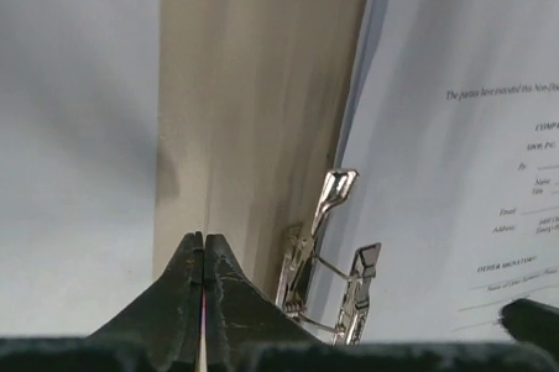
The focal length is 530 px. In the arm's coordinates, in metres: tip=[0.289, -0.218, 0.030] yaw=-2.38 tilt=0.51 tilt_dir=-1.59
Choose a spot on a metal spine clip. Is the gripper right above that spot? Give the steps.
Metal spine clip: at (303, 257)
Spot straight below the gripper: (184, 216)
Error right in the picture: about 0.041 m
Error up in the picture: about -0.024 m
Picture right, in the arm's axes = (cos(yaw), sin(yaw)) = (cos(-2.38), sin(-2.38)) = (-0.724, -0.690)
Picture up, in the arm's axes = (-sin(yaw), cos(yaw)) = (0.690, -0.724)
Move = error right * picture right + error up * picture up = 0.041 * (-0.724, -0.690) + (-0.024) * (0.690, -0.724) = (-0.046, -0.011) m
New position = tip + move = (0.289, -0.218) + (-0.046, -0.011) = (0.243, -0.229) m
Length of the move = sqrt((-0.046)^2 + (-0.011)^2) = 0.047 m
Lined up (within 0.02 m)? 0.047 >= 0.02, so no
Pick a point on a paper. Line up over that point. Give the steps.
Paper: at (539, 135)
Spot straight below the gripper: (184, 216)
Error right in the picture: about 0.150 m
Error up in the picture: about 0.001 m
Picture right, in the arm's axes = (cos(yaw), sin(yaw)) = (cos(-2.38), sin(-2.38)) = (-0.724, -0.690)
Picture up, in the arm's axes = (-sin(yaw), cos(yaw)) = (0.690, -0.724)
Move = error right * picture right + error up * picture up = 0.150 * (-0.724, -0.690) + 0.001 * (0.690, -0.724) = (-0.108, -0.104) m
New position = tip + move = (0.289, -0.218) + (-0.108, -0.104) = (0.181, -0.322) m
Length of the move = sqrt((-0.108)^2 + (-0.104)^2) = 0.150 m
Lined up already (within 0.02 m)? 0.150 >= 0.02, so no
